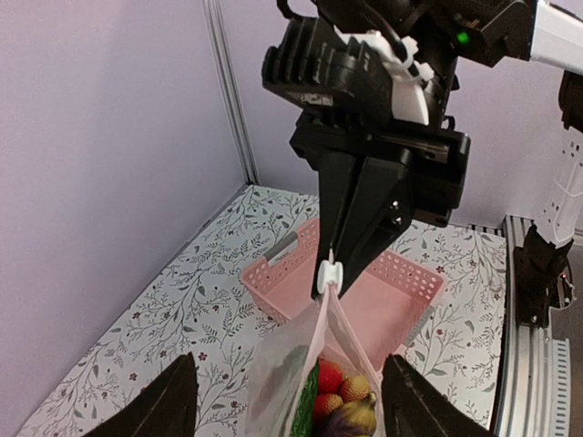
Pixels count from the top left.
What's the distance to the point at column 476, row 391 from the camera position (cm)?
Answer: 36.2 centimeters
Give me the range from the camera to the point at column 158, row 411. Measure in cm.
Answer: 6.2 centimeters
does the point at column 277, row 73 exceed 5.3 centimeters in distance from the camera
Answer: yes
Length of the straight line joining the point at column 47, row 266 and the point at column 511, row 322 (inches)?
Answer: 32.9 inches
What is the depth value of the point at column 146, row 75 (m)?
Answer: 0.559 meters
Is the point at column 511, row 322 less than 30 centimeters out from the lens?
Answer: no
